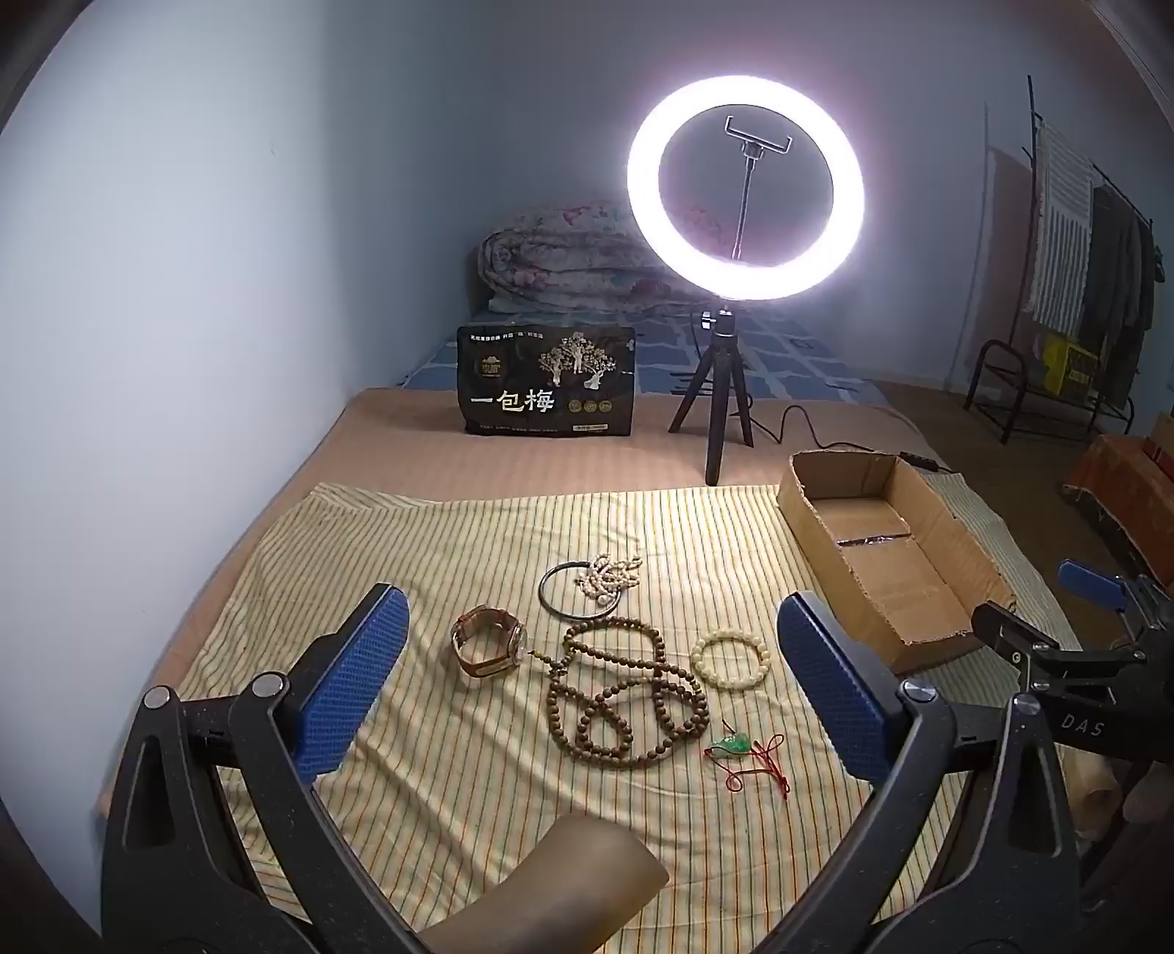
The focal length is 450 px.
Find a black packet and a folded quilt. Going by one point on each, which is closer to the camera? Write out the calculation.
Black packet: at (546, 382), depth: about 56.4 cm
Folded quilt: at (571, 257), depth: about 111.9 cm
Compare the depths: 56.4 < 111.9
Answer: black packet
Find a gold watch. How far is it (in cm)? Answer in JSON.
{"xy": [487, 642], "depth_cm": 32.1}
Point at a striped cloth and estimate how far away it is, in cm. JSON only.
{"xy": [454, 792], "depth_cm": 21.8}
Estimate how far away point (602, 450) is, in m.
0.566
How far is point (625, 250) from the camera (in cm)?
111.0
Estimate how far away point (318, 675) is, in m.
0.067
